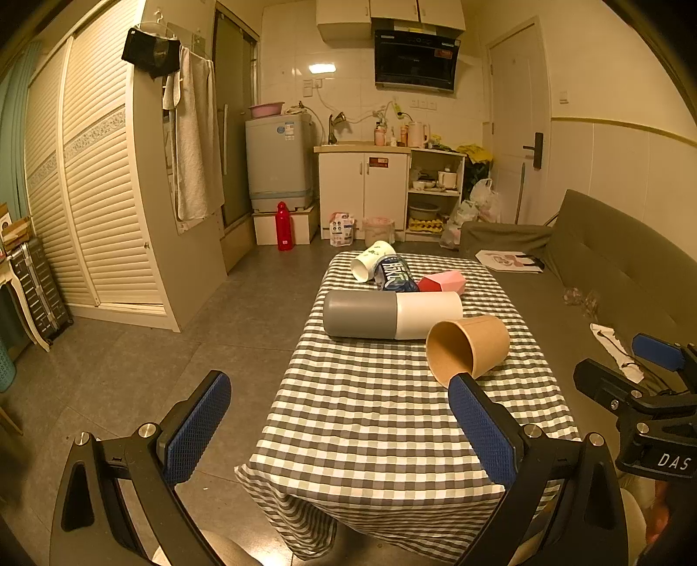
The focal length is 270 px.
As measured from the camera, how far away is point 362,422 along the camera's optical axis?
27.3 centimetres

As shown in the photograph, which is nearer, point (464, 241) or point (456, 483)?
point (456, 483)

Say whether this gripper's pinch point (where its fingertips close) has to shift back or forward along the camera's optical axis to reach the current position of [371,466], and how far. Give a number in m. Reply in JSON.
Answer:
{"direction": "forward", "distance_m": 0.094}

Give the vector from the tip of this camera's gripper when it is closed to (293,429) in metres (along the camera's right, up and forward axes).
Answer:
(-0.048, -0.108, 0.135)

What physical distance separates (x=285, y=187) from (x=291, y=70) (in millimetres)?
1261

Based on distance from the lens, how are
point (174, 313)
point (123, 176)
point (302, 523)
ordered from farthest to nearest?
point (174, 313)
point (123, 176)
point (302, 523)

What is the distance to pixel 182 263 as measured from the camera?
3.943ft

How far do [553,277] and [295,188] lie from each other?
6.036ft

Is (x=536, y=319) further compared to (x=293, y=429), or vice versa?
(x=536, y=319)

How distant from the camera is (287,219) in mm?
1975

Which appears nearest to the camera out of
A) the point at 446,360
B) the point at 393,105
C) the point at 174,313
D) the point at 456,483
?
the point at 456,483

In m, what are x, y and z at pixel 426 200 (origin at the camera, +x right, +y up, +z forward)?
(0.779, 0.862, 2.166)

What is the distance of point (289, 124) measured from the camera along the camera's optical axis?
166.5 centimetres

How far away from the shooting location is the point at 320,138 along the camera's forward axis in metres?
2.14

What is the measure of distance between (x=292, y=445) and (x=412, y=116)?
8.448 feet

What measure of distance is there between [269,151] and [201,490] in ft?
6.85

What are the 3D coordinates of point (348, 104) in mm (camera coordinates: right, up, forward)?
(90, 1738, 1951)

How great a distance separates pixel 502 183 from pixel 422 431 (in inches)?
87.91

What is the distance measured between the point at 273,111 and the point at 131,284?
164.1cm

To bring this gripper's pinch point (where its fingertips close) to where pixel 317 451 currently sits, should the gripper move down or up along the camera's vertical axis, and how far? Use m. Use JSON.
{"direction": "down", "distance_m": 0.122}

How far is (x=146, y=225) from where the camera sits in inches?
35.49

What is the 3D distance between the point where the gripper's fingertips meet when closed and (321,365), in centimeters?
22.9

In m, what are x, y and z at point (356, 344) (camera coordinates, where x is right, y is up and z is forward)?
(0.027, -0.067, 0.389)

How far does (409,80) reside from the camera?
1686mm

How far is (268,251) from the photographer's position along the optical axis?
2.06m

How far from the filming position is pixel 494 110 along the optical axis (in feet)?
5.38

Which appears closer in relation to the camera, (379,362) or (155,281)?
(379,362)
